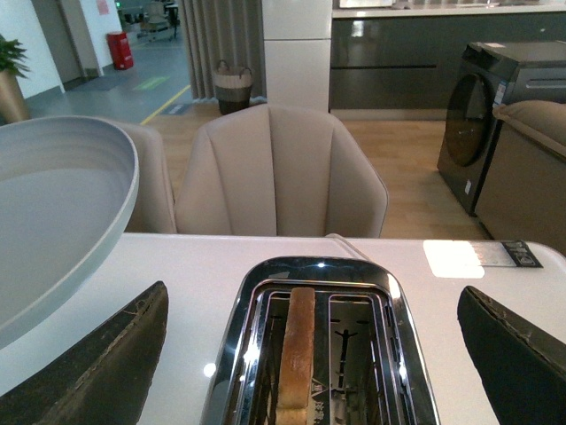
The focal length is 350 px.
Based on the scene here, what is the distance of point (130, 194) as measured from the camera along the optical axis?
7.99 inches

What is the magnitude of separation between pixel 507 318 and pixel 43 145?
30.6 cm

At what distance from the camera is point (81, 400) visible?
0.206 feet

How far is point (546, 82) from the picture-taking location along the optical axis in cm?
158.0

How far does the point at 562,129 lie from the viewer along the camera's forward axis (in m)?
1.301

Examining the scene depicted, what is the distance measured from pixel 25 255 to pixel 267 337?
0.184m

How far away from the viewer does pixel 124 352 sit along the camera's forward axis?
0.075 m

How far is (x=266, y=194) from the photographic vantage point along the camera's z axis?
88.4cm

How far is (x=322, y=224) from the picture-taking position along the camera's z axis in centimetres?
90.5

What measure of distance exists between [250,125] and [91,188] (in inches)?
24.67

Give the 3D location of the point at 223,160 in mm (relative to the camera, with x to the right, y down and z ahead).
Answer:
(-139, -122, 829)

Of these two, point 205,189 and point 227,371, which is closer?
point 227,371

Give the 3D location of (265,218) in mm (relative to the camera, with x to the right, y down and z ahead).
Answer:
(-45, 16, 899)

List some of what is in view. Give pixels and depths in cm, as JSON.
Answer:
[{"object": "beige chair", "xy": [279, 174], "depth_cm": 87.9}, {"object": "plate", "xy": [62, 204], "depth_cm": 24.9}, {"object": "chrome toaster", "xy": [398, 354], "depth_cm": 25.5}, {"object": "bread", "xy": [297, 354], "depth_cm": 20.6}]

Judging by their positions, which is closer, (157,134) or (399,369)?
(399,369)

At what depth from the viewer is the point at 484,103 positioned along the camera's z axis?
71.47 inches

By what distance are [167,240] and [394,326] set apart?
0.541m

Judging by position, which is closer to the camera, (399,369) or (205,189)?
(399,369)
